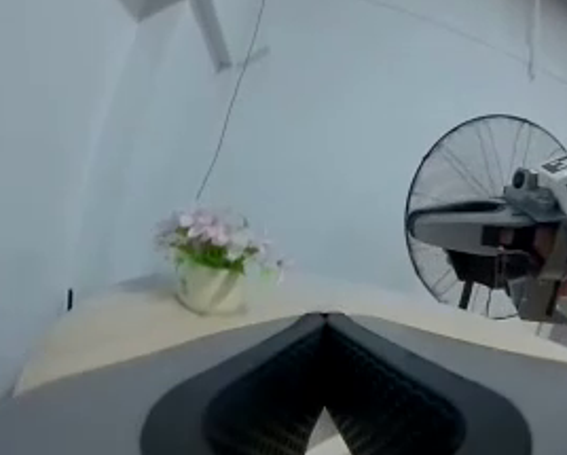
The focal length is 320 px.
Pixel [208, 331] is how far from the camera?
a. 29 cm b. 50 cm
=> b
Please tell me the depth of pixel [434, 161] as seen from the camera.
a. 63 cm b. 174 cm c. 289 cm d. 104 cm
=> d
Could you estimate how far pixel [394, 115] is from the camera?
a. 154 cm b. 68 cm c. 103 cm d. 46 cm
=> a
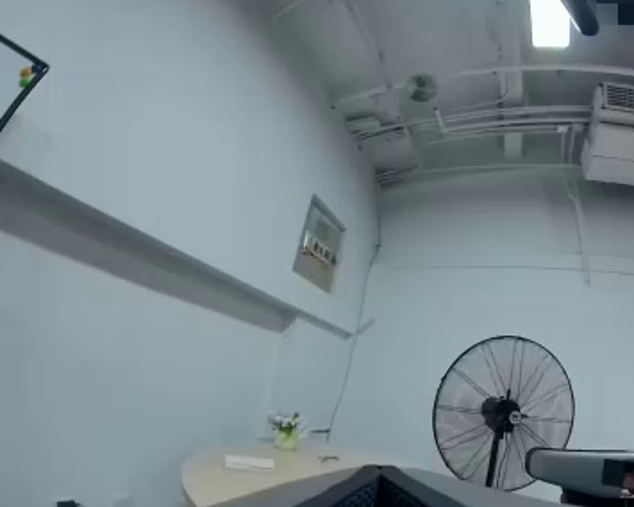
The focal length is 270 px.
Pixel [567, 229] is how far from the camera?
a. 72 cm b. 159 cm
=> b
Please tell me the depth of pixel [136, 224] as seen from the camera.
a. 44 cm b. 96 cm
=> b
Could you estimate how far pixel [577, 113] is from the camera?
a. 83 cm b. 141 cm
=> b
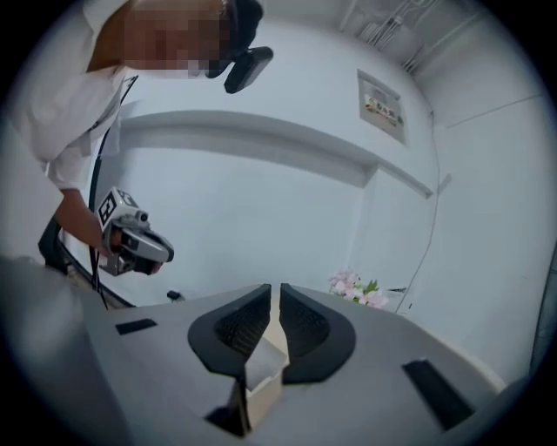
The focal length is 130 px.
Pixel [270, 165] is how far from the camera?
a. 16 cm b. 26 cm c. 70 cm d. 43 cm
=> c
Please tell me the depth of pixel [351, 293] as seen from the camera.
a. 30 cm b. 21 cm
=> a
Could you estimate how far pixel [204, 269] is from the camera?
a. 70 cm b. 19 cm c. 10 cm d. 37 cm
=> a
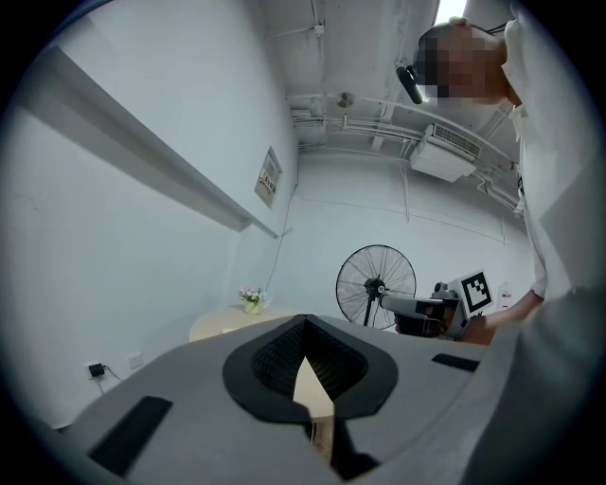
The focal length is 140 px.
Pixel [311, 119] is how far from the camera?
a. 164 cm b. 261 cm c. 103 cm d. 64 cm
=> a
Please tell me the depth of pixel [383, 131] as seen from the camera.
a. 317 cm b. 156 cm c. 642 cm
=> b
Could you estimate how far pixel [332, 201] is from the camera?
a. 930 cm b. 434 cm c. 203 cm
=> c
